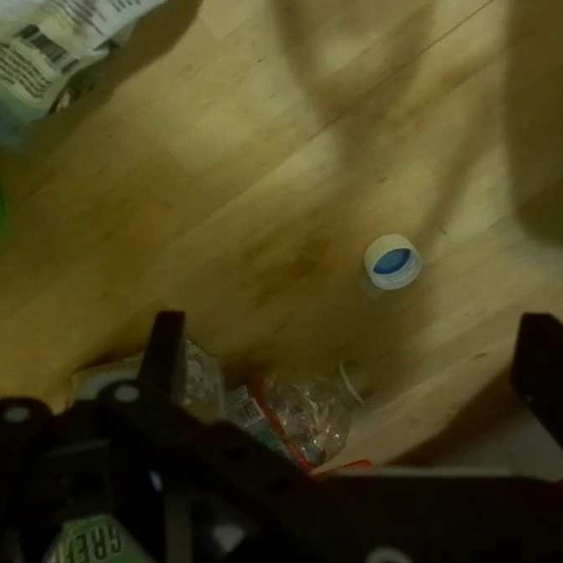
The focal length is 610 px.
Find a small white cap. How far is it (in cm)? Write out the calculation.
Pixel: (393, 260)
Edges: (367, 274), (416, 249)
Size in pixels = √((416 − 367)² + (274 − 249)²) = 55 px
True size ≈ 3.2 cm
Depth = focal length × true size / size in pixels = 610 × 3.2 / 55 = 35.5 cm
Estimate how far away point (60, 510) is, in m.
0.11
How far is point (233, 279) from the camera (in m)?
0.35
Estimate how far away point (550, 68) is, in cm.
30.9
